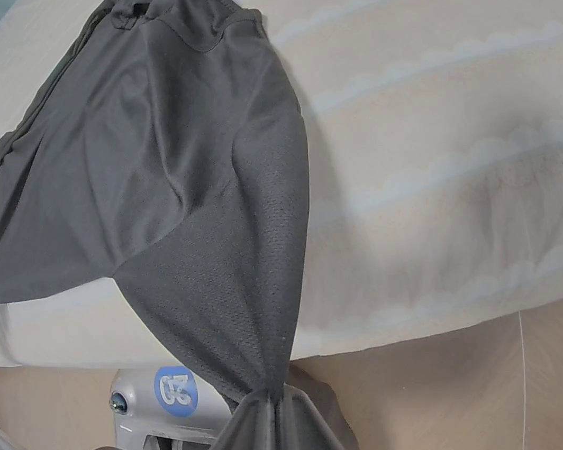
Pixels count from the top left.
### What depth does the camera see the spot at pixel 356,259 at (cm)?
16.5

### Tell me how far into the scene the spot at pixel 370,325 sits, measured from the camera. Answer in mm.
158

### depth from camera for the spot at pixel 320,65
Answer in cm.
19.0

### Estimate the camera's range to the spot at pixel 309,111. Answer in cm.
18.7

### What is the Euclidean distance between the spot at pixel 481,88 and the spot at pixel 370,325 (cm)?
17.3

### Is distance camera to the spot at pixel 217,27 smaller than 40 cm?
yep

